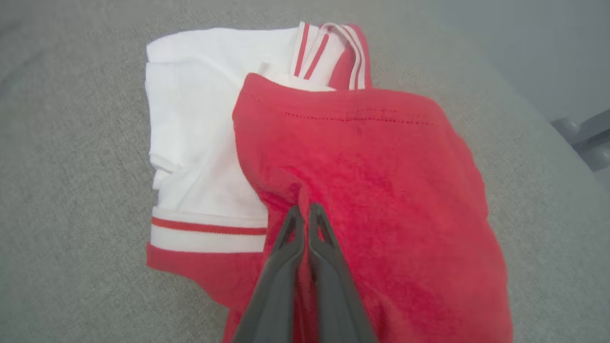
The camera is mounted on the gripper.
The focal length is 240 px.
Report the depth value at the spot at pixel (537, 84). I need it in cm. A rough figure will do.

The camera sees the spot at pixel (537, 84) at a depth of 44 centimeters.

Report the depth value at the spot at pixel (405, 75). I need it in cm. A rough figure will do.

The camera sees the spot at pixel (405, 75) at a depth of 21 centimeters.

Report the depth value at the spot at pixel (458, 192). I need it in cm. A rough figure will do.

The camera sees the spot at pixel (458, 192) at a depth of 12 centimeters.

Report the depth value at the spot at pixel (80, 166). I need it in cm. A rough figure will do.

The camera sees the spot at pixel (80, 166) at a depth of 15 centimeters.

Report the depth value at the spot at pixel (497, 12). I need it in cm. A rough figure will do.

The camera sees the spot at pixel (497, 12) at a depth of 43 centimeters.

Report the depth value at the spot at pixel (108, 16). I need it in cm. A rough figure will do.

The camera sees the spot at pixel (108, 16) at a depth of 20 centimeters.

